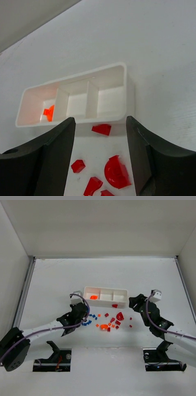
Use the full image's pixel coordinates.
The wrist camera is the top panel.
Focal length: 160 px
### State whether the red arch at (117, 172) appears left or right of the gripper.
right

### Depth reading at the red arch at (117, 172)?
253 mm

